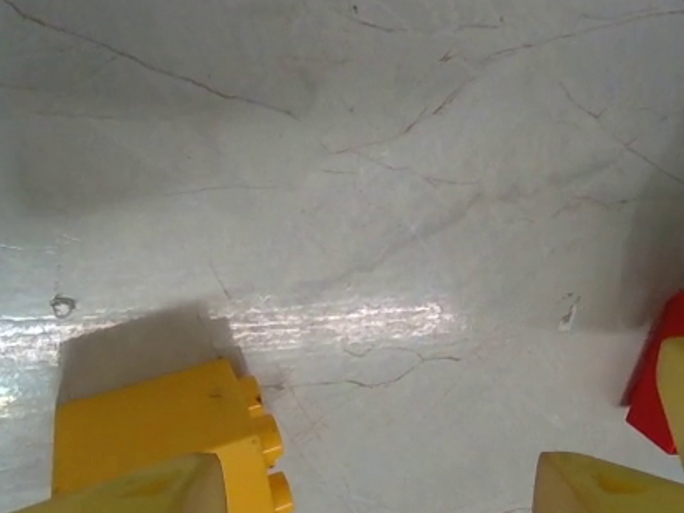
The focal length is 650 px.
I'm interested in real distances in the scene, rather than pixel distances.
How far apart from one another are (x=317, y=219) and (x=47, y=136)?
59 millimetres

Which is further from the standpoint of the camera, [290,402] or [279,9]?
[290,402]

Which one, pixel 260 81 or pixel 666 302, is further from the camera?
pixel 666 302

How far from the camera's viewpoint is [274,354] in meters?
0.161

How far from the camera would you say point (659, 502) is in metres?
0.072

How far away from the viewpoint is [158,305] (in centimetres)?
14.6

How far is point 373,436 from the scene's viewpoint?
0.181 meters

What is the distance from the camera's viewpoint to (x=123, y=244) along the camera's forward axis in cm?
13.8

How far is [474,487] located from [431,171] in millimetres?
105

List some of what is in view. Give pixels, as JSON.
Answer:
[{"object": "yellow brick", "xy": [168, 447]}]

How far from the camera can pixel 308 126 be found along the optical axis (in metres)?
0.143

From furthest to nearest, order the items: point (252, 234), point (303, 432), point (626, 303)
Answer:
point (626, 303) > point (303, 432) > point (252, 234)

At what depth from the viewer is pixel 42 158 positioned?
0.127 meters

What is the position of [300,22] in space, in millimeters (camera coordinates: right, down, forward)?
(-9, -49, 134)

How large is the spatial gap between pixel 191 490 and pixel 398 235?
0.307 feet

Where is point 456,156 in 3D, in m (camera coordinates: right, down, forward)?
(0.028, -0.025, 0.159)

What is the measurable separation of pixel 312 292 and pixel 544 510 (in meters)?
0.083

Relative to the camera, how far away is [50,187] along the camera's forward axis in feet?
0.424
